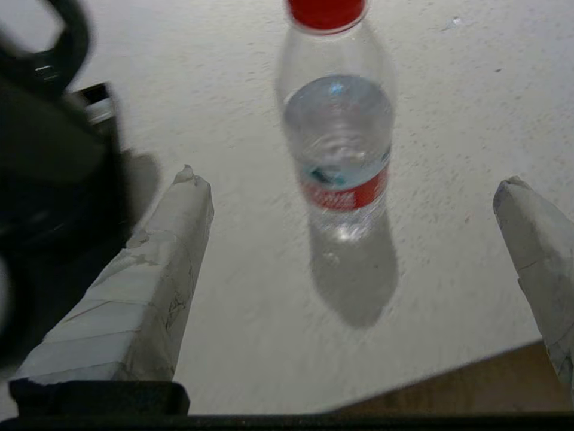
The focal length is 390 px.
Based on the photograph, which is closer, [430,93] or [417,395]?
[417,395]

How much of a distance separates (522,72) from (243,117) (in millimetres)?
247

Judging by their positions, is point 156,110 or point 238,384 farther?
point 156,110

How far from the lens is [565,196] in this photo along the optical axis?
267 millimetres

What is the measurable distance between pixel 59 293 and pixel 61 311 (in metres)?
0.016

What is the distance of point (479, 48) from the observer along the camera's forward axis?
33.2 cm

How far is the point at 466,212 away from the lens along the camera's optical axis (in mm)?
277

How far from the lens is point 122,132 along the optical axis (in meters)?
0.363

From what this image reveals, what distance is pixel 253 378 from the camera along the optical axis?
0.261 m

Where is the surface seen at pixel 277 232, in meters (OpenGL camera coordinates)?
(-0.007, -0.013, -0.299)

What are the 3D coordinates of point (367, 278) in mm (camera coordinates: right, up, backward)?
(58, -45, -272)

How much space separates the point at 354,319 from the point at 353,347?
1.8cm

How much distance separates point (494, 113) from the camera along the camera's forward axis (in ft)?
1.001

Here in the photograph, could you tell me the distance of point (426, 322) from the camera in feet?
0.825

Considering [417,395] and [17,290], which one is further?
[17,290]

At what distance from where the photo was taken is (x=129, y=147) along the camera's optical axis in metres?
0.355

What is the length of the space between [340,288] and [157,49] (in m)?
0.301

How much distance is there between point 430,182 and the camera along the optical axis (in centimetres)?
29.1

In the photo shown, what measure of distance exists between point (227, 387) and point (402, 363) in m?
0.117

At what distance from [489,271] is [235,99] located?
258mm

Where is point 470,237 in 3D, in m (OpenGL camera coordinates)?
(0.133, -0.016, -0.269)
